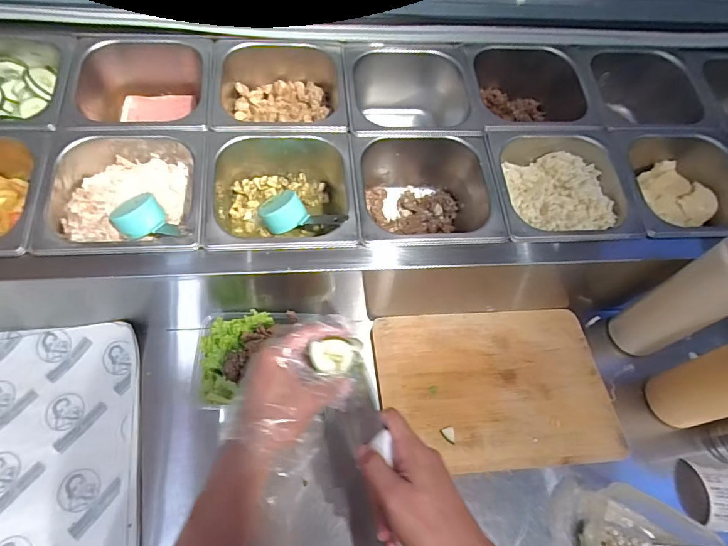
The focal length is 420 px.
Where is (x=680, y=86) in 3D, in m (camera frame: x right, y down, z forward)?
(0.468, -0.278, 0.658)

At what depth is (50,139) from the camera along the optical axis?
466 mm

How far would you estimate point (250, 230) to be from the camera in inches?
21.13

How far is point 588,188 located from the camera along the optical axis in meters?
0.573

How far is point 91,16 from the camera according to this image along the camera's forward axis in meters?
0.595

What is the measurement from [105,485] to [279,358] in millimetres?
269

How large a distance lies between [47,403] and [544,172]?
70.3 centimetres

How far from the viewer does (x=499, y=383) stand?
56.5 cm

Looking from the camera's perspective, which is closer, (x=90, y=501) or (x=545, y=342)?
(x=90, y=501)

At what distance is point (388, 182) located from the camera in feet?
2.002

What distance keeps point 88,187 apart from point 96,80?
171 mm

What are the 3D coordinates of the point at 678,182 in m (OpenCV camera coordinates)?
(0.447, -0.129, 0.633)

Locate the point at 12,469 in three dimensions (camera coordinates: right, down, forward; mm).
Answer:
(-385, 214, 428)

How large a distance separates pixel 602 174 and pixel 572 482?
0.393 meters

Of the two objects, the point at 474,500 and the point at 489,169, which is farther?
the point at 489,169

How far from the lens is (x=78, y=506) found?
0.421 meters

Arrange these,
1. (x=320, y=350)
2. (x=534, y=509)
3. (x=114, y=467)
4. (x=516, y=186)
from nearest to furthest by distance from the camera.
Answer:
(x=320, y=350) < (x=114, y=467) < (x=534, y=509) < (x=516, y=186)

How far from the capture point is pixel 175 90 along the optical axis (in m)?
0.626

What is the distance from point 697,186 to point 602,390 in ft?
1.055

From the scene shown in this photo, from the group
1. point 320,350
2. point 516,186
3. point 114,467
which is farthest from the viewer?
point 516,186

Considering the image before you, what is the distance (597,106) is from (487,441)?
494 mm

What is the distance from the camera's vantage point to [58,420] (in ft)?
1.511

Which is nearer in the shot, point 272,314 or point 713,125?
point 272,314
